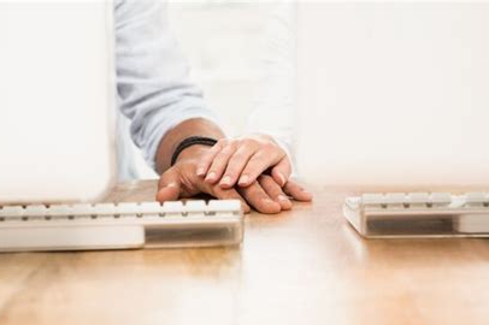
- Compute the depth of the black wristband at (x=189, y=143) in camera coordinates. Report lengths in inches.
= 51.4
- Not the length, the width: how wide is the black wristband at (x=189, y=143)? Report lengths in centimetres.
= 1.1
